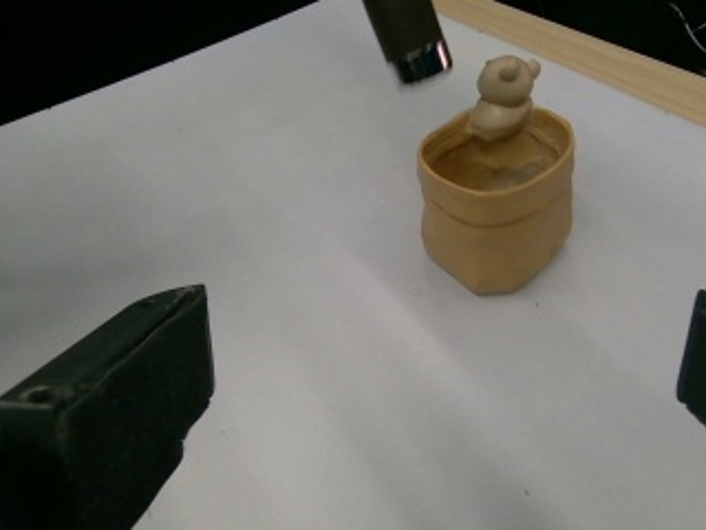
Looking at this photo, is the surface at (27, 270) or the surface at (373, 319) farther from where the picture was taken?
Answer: surface at (27, 270)
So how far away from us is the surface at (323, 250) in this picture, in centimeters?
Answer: 31
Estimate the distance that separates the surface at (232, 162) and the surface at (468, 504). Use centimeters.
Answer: 30
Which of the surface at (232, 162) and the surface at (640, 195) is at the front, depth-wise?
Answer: surface at (640, 195)
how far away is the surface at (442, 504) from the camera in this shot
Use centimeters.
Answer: 20
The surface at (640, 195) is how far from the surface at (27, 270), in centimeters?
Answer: 41
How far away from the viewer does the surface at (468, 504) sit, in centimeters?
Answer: 20
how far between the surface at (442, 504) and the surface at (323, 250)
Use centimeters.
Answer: 16
